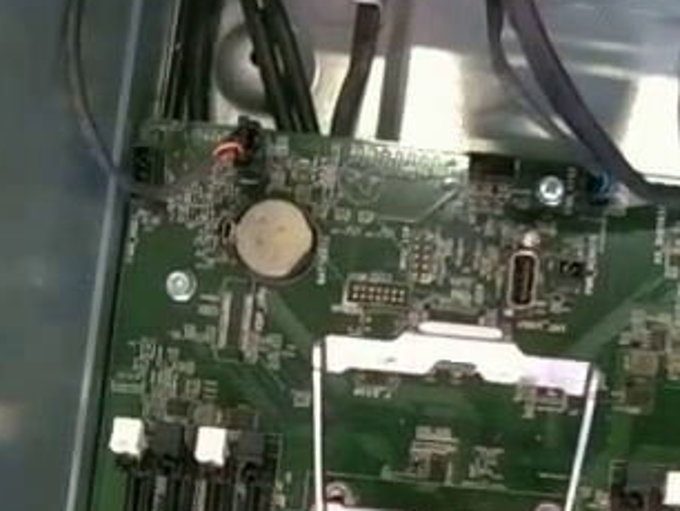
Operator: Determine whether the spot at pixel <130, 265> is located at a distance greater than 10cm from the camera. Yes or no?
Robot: Yes.
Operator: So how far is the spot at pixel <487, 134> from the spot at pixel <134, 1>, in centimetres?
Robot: Straight line: 9.9cm.
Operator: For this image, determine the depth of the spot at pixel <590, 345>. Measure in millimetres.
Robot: 226mm.
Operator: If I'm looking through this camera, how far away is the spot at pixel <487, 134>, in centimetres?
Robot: 25.4cm or so.
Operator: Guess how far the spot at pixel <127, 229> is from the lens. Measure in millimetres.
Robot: 246mm or so.
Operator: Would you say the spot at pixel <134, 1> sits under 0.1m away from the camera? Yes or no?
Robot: No.
